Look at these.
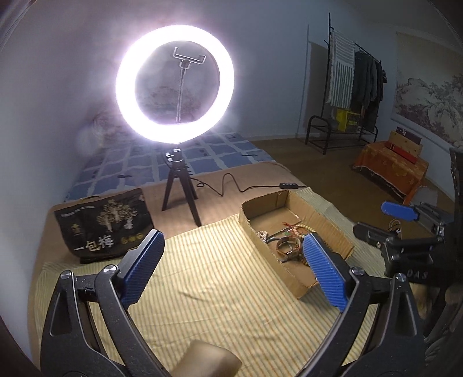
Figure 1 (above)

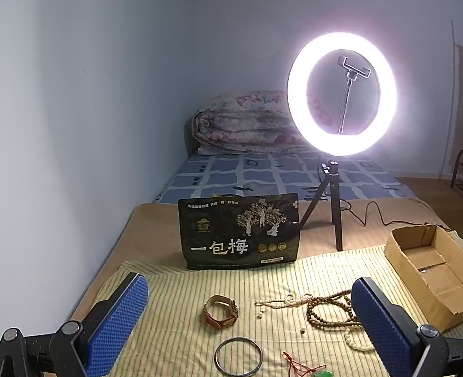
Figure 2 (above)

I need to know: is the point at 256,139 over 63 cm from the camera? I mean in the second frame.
yep
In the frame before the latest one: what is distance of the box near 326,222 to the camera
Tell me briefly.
Depth: 39.1 cm.
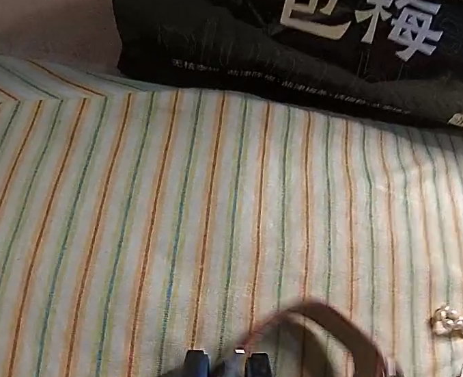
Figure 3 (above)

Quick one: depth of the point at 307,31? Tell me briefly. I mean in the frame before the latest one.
Estimated at 141.2 cm.
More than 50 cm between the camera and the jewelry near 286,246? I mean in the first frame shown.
nope
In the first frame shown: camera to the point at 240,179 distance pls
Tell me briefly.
It's about 66.1 cm away.
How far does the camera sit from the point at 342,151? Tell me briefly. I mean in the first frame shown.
Around 189.6 cm.
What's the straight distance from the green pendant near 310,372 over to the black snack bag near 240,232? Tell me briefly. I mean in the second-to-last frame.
Approximately 29.1 cm.
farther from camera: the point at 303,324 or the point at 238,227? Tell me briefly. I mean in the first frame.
The point at 238,227 lies farther out.
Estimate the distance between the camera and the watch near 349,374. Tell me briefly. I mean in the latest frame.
About 12.8 cm from the camera.
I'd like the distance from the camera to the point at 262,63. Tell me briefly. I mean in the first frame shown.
It's about 155.1 cm away.
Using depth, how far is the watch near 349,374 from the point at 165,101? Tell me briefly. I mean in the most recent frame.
roughly 12.3 cm
